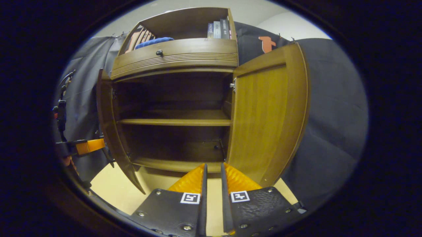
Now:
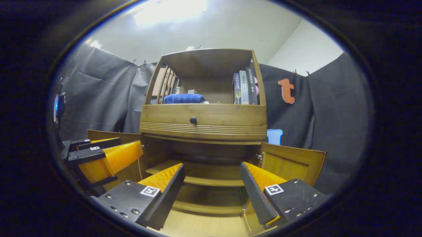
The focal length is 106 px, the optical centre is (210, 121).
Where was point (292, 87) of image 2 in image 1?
[273, 44]
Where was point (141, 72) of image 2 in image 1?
[118, 40]
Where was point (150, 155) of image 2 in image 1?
[123, 104]
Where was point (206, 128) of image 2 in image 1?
[172, 58]
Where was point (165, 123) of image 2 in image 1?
[134, 64]
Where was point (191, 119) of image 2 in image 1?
[157, 52]
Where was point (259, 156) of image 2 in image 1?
[232, 85]
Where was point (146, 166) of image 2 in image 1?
[120, 116]
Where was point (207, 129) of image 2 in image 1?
[173, 58]
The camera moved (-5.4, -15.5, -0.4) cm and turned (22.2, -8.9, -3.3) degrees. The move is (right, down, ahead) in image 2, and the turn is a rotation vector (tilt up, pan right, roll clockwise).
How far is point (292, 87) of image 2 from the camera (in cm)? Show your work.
Same point in image 1: (273, 44)
Lens distortion: too large to triangulate
Depth ≈ 79.4 cm
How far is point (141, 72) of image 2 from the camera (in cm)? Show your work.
Same point in image 1: (118, 40)
Lens distortion: too large to triangulate
Depth ≈ 88.2 cm
